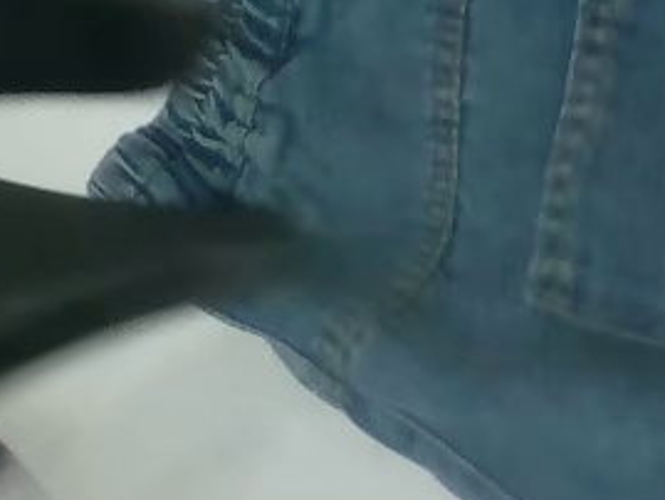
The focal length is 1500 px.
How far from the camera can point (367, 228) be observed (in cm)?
46.0

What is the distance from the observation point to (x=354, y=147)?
46.4 centimetres

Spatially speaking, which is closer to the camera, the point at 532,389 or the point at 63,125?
the point at 532,389

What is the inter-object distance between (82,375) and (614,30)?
10.65 inches

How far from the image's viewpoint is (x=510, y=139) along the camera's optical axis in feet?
1.403

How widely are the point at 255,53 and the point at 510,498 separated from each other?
0.172 meters

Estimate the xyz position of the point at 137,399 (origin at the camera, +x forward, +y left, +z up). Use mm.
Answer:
(560, 73, -56)

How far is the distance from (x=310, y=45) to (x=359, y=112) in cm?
3.4

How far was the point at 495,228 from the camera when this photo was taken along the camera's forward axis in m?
0.431

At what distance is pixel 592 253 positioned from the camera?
0.406 meters

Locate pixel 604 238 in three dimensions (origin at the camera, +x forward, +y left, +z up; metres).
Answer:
(0.404, -0.072, 0.003)

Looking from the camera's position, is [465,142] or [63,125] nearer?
[465,142]

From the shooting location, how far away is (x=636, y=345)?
398 millimetres

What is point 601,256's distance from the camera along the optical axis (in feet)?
1.327

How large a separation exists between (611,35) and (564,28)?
0.016m

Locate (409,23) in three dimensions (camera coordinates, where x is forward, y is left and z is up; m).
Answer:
(0.449, -0.023, 0.067)

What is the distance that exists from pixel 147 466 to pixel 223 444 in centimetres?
4.3

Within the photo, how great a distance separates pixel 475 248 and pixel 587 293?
0.134ft

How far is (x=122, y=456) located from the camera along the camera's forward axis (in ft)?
1.852

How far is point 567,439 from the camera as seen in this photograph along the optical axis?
0.404 meters

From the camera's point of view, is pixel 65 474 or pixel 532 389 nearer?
pixel 532 389
